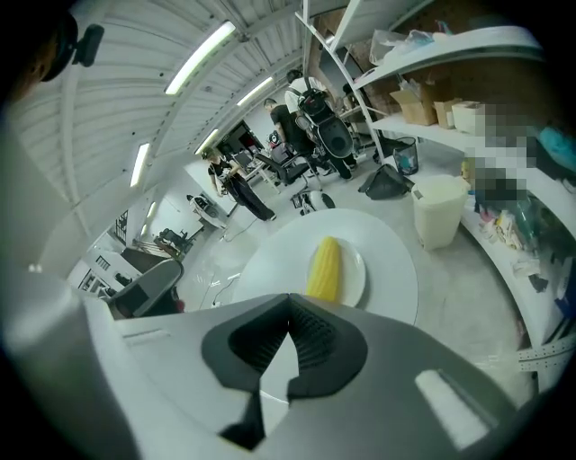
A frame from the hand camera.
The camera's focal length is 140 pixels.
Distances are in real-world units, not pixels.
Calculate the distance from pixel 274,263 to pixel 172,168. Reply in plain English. Pixel 172,168 lies at a distance from pixel 274,263 of about 4.84 meters.
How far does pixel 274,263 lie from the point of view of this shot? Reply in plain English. Pixel 274,263 appears at a camera distance of 0.43 meters.
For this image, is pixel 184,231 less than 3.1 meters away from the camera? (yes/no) no
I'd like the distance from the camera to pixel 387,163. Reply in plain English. From where the picture was taken, pixel 387,163 is about 1.15 meters away.
